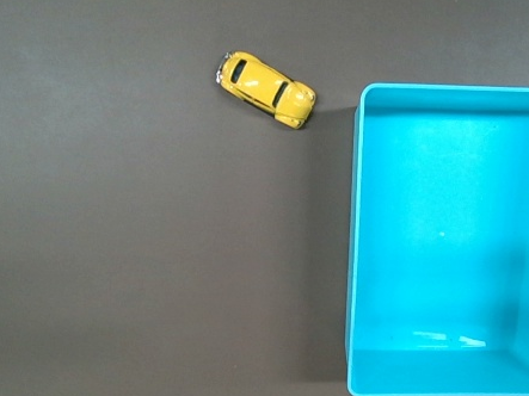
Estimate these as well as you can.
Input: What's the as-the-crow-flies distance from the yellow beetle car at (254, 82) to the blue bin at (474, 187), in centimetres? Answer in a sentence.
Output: The real-world distance between the yellow beetle car at (254, 82) and the blue bin at (474, 187) is approximately 28.4 centimetres.
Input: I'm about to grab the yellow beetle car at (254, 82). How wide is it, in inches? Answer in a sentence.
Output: From the image, the width of the yellow beetle car at (254, 82) is estimated at 1.7 inches.
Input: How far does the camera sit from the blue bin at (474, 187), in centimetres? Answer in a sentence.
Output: The blue bin at (474, 187) is at a depth of 55.4 centimetres.
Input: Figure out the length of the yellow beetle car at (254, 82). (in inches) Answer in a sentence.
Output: In the real world, the longest dimension of the yellow beetle car at (254, 82) is about 4.3 inches.
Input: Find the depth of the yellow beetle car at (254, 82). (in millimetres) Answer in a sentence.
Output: Measured from the camera, the yellow beetle car at (254, 82) is 491 millimetres away.
